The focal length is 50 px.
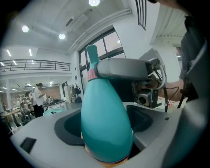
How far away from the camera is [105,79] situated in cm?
7.8
